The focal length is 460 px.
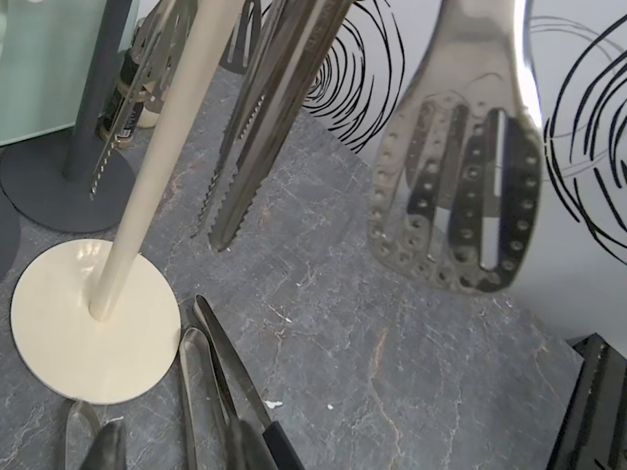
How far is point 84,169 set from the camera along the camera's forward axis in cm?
41.6

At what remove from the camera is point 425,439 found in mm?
475

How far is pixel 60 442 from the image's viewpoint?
0.289 m

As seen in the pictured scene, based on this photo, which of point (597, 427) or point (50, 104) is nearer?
point (50, 104)

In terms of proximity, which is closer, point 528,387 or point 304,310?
point 304,310

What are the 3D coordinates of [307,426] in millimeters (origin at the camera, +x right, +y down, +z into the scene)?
(-10, 144, 410)

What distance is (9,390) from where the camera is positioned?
0.286 metres

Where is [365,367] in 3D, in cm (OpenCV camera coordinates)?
(4.1, 11.5, 48.8)

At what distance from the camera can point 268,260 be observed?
1.658 ft

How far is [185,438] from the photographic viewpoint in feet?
1.131

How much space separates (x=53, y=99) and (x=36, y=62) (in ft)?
0.160

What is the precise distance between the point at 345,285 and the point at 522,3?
1.408 feet

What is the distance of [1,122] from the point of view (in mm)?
359

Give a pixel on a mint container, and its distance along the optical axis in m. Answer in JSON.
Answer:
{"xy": [18, 58], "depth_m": 0.335}

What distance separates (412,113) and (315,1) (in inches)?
2.26

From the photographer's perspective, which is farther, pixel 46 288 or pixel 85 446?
pixel 46 288

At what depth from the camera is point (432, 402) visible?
20.05 inches
